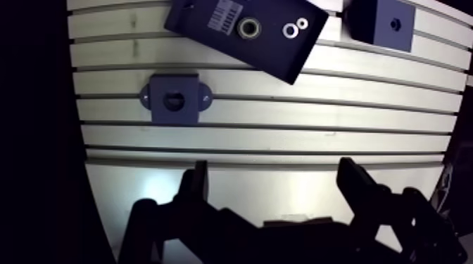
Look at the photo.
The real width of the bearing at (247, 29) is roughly 1.3 inches.
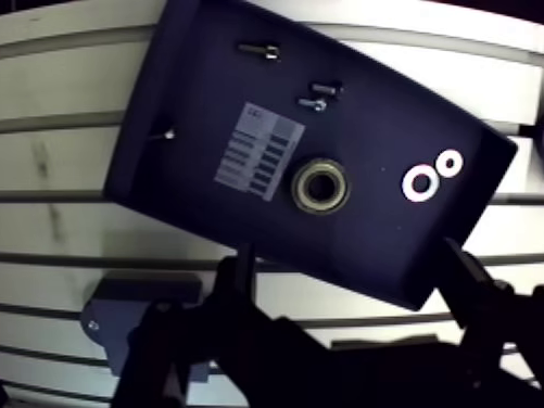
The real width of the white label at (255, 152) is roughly 1.4 inches.
